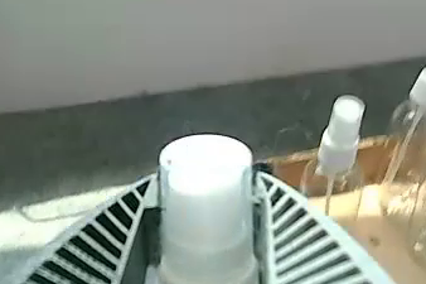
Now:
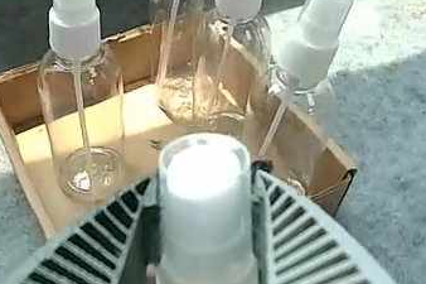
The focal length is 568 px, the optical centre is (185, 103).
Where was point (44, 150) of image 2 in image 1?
hidden
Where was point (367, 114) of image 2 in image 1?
out of view
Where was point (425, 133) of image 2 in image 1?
out of view
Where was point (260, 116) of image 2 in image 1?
out of view
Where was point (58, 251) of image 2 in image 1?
on the gripper
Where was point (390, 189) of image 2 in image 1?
out of view
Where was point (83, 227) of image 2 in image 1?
on the gripper
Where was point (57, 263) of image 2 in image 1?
on the gripper
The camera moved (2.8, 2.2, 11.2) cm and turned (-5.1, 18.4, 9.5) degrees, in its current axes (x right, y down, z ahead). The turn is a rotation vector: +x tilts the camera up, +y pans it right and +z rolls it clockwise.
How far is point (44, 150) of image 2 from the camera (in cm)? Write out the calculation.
In image 1: hidden, so can't triangulate
Depth by eye ≈ 34.6 cm
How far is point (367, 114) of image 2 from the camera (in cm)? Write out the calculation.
In image 1: out of view, so can't triangulate
Depth by eye ≈ 37.0 cm
